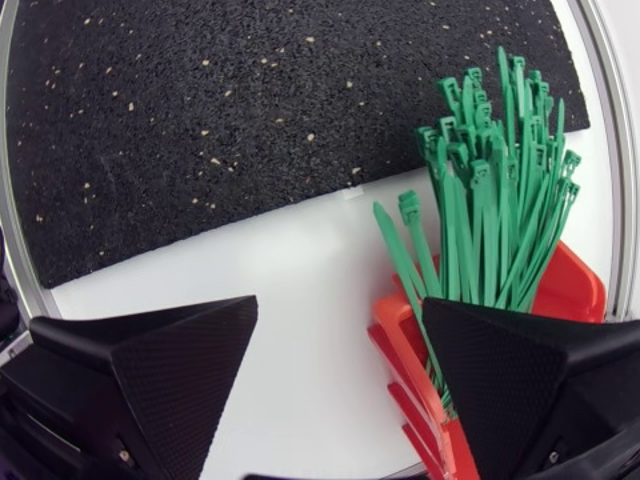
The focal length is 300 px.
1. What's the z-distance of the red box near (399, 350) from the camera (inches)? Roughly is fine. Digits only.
6
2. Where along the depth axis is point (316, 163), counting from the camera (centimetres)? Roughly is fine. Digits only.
20
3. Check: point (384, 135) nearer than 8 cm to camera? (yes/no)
No
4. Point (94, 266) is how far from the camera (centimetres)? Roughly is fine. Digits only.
18
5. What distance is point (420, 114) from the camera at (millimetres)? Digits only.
200
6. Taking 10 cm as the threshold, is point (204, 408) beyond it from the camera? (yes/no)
No
